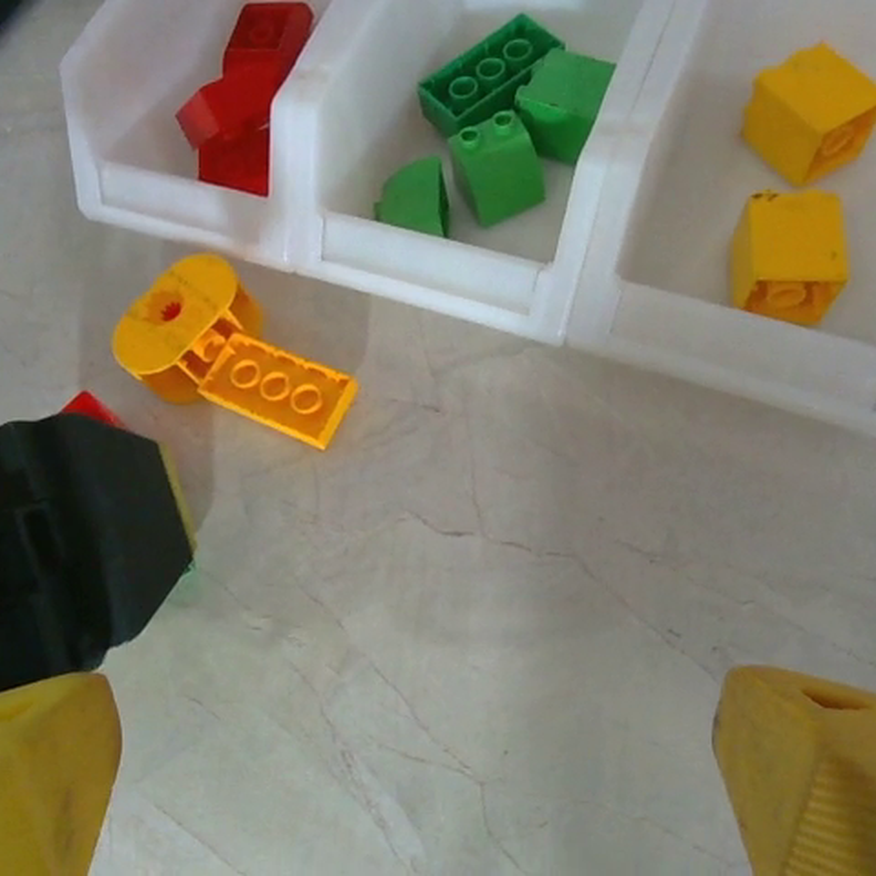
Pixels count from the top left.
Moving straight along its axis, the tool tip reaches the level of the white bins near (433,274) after 21.3 cm.
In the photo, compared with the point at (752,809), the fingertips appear higher.
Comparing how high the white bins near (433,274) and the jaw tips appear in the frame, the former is higher.
